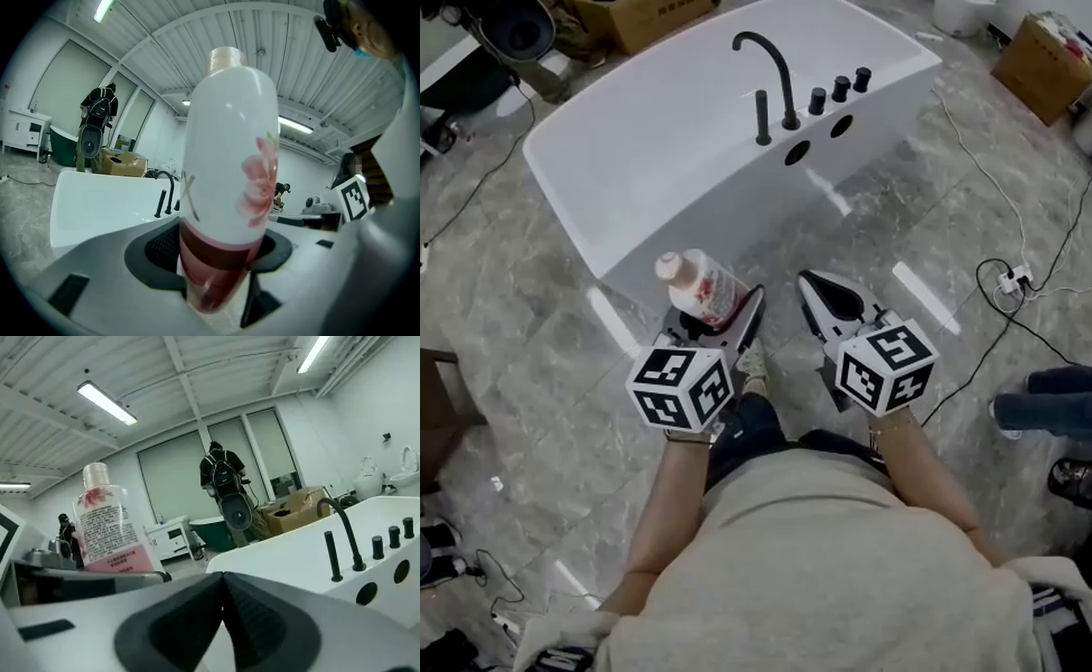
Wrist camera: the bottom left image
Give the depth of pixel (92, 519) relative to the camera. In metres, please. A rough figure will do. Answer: 0.14
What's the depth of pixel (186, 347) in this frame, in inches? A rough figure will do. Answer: 68
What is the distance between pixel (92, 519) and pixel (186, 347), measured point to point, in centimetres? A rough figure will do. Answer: 262
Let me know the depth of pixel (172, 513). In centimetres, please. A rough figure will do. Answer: 389
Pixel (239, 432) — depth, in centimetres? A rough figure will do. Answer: 371
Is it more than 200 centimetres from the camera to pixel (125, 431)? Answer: yes
